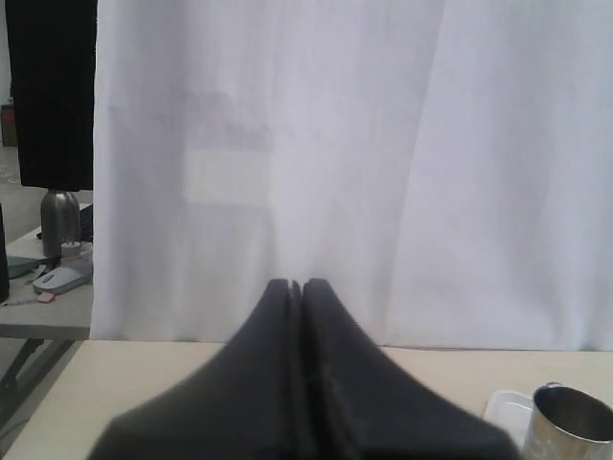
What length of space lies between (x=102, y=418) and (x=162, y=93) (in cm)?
37.5

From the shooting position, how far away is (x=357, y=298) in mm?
672

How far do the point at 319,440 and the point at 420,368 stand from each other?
637 millimetres

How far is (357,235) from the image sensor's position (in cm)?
64.3

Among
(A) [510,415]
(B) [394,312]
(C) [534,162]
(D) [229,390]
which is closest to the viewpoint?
(D) [229,390]

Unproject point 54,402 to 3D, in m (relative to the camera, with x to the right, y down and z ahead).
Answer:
(-0.283, 0.219, 0.539)

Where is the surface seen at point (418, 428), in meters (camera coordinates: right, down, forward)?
(0.014, 0.026, 0.057)

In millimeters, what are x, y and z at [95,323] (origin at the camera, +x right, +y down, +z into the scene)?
(-290, 159, 659)

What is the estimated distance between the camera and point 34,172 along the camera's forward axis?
0.772 meters

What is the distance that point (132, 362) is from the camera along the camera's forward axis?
0.621 meters

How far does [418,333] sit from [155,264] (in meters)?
0.388

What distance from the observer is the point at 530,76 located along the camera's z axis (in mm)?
601

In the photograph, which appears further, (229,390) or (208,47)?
(208,47)

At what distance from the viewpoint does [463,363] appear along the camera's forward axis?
678mm

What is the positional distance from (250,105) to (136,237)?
0.230m

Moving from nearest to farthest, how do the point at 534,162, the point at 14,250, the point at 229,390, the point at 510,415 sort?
the point at 229,390 < the point at 510,415 < the point at 534,162 < the point at 14,250

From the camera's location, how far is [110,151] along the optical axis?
0.588 m

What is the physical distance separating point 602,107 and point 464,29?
21.5 cm

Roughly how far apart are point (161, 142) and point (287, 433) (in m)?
0.575

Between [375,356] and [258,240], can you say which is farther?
[258,240]

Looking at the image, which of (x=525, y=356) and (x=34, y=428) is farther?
(x=525, y=356)

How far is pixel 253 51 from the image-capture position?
0.567 meters

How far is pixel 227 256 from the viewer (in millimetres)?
640
